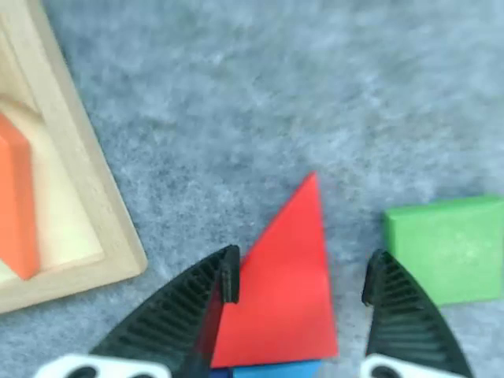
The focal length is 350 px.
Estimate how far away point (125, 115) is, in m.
0.12
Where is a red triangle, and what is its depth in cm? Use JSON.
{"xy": [280, 322], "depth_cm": 12.4}
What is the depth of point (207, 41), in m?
0.11
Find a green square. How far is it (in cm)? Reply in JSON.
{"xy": [449, 242], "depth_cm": 11.0}
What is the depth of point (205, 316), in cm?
9.1
